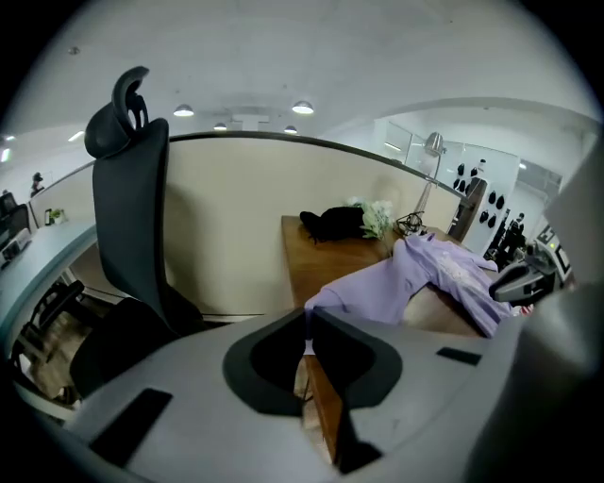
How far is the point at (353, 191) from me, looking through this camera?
~0.522 meters
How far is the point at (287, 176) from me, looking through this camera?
~0.449 meters
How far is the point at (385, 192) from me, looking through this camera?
~0.553 meters
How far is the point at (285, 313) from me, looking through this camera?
~0.095 meters
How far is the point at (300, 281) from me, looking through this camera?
~0.256 meters
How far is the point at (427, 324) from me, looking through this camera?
~0.186 meters
